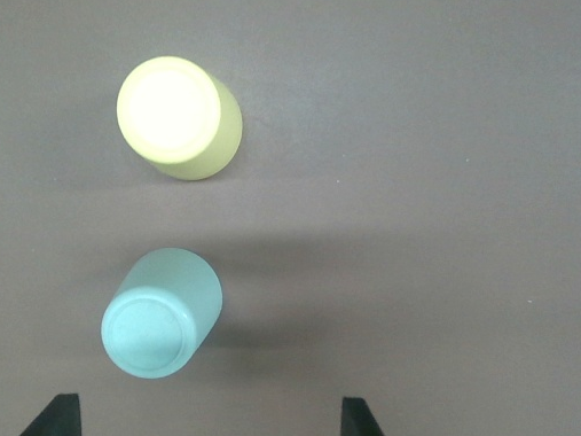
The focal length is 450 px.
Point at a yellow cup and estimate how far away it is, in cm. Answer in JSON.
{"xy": [179, 117], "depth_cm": 23.6}
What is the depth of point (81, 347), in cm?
34.5
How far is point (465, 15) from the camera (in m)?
0.301
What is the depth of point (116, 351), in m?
0.257
